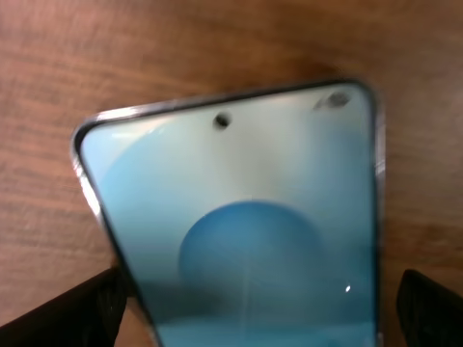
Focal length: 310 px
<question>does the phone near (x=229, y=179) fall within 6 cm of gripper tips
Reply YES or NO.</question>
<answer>YES</answer>
